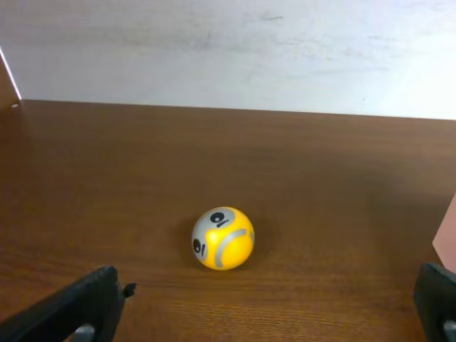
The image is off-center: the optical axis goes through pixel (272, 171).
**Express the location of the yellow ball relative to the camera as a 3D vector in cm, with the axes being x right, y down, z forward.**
(-4.3, 5.4, 27.4)

